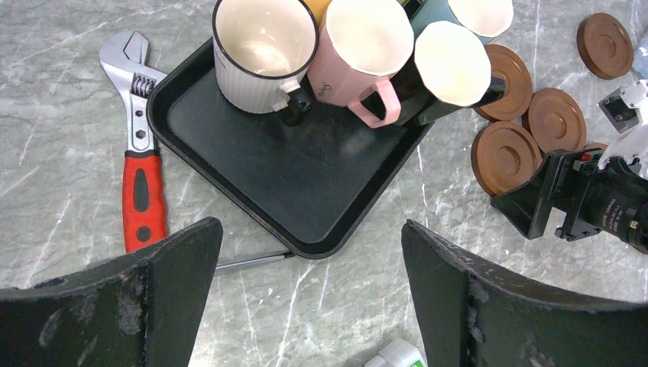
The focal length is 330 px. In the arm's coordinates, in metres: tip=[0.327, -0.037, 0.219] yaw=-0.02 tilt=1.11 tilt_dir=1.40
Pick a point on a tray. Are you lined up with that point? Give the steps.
Tray: at (304, 175)
Where the gripper would land if lowered straight down: (261, 239)
Error right in the picture ≈ 0.044 m
Error up in the picture ≈ 0.070 m
Picture right, in the arm's axes = (cos(yaw), sin(yaw)) = (cos(-0.02), sin(-0.02)) = (1.000, -0.020)
Picture up, in the arm's axes = (-sin(yaw), cos(yaw)) = (0.020, 1.000)
Move = error right × picture right + error up × picture up = 0.044 × (1.000, -0.020) + 0.070 × (0.020, 1.000) = (0.045, 0.069) m
Goal = tip + move = (0.327, -0.037) + (0.045, 0.069) = (0.372, 0.032) m
Length of the move = √(0.045² + 0.069²) = 0.082 m
Lined up (within 0.02 m)? 0.082 ≥ 0.02, so no
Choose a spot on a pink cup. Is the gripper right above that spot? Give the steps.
Pink cup: at (365, 47)
Where the gripper would land if lowered straight down: (261, 239)
Error right in the picture ≈ 0.075 m
Error up in the picture ≈ 0.169 m
Picture right, in the arm's axes = (cos(yaw), sin(yaw)) = (cos(-0.02), sin(-0.02)) = (1.000, -0.020)
Picture up, in the arm's axes = (-sin(yaw), cos(yaw)) = (0.020, 1.000)
Move = error right × picture right + error up × picture up = 0.075 × (1.000, -0.020) + 0.169 × (0.020, 1.000) = (0.078, 0.168) m
Goal = tip + move = (0.327, -0.037) + (0.078, 0.168) = (0.405, 0.131) m
Length of the move = √(0.078² + 0.168²) = 0.185 m
Lined up (within 0.02 m)? 0.185 ≥ 0.02, so no
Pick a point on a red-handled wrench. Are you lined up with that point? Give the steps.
Red-handled wrench: at (136, 78)
Where the gripper would land if lowered straight down: (261, 239)
Error right in the picture ≈ -0.129 m
Error up in the picture ≈ 0.150 m
Picture right, in the arm's axes = (cos(yaw), sin(yaw)) = (cos(-0.02), sin(-0.02)) = (1.000, -0.020)
Picture up, in the arm's axes = (-sin(yaw), cos(yaw)) = (0.020, 1.000)
Move = error right × picture right + error up × picture up = -0.129 × (1.000, -0.020) + 0.150 × (0.020, 1.000) = (-0.126, 0.153) m
Goal = tip + move = (0.327, -0.037) + (-0.126, 0.153) = (0.201, 0.116) m
Length of the move = √((-0.126)² + 0.153²) = 0.198 m
Lined up (within 0.02 m)? 0.198 ≥ 0.02, so no
